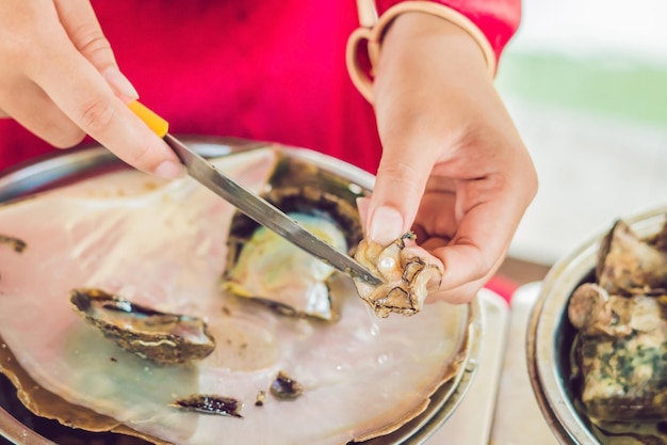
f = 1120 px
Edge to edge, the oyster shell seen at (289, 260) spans 6.9 cm.
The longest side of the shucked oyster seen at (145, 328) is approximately 7.2 cm.
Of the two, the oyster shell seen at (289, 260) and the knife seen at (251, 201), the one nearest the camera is the knife.
